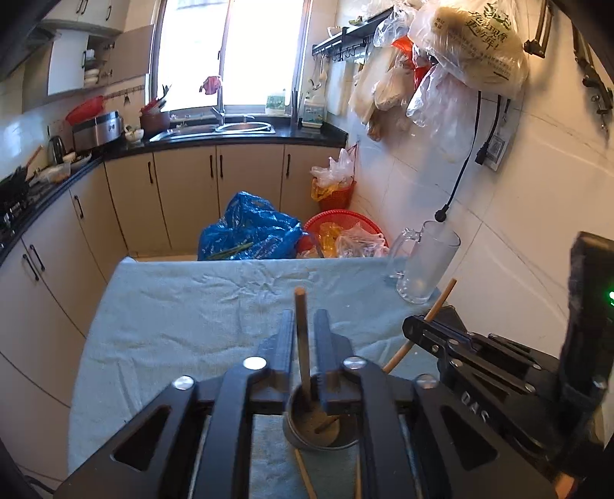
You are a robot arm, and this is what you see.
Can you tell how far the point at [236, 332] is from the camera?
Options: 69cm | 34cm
34cm
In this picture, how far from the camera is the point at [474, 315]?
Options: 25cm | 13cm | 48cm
48cm
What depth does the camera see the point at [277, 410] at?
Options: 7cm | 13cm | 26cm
7cm
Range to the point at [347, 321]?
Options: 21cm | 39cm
39cm
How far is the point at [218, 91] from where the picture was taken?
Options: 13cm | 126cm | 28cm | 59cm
126cm
